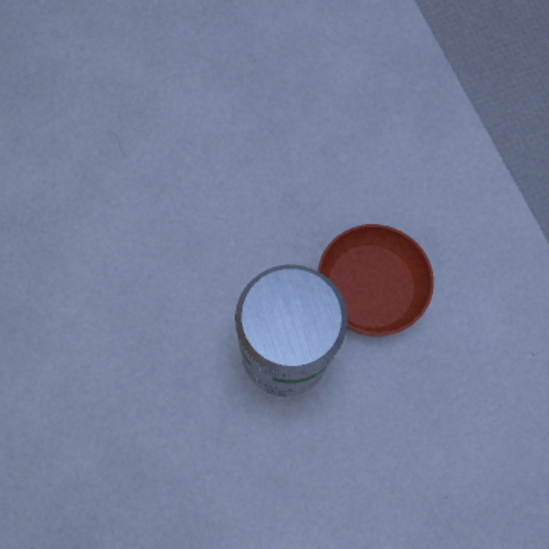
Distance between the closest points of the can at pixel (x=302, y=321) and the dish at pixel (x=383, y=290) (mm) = 10 mm
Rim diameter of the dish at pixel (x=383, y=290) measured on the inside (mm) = 84 mm
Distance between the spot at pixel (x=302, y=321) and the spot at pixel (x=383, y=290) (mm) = 149 mm
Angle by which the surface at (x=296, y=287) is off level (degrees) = 0°
